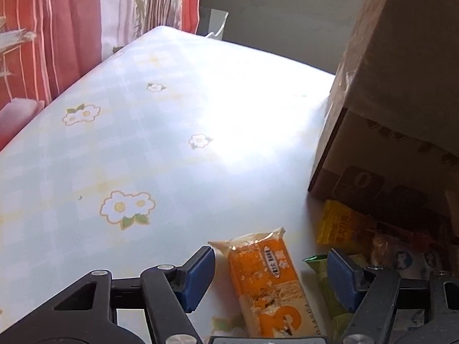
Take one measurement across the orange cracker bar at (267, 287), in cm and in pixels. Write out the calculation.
Physical span ≈ 4.0 cm
Endpoints: (238, 298), (298, 276)
Span in the image = √((298 − 238)² + (298 − 276)²) = 64 px
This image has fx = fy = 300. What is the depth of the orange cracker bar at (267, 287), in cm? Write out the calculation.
Distance from the camera = focal length × physical span ÷ span in the image = 300 × 4.0 ÷ 64 = 18.8 cm
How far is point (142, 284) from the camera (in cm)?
8.7
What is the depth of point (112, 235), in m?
0.20
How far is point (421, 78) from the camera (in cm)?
16.7
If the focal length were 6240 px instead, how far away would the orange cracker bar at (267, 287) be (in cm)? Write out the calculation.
Distance from the camera = focal length × physical span ÷ span in the image = 6240 × 4.0 ÷ 64 = 390.0 cm
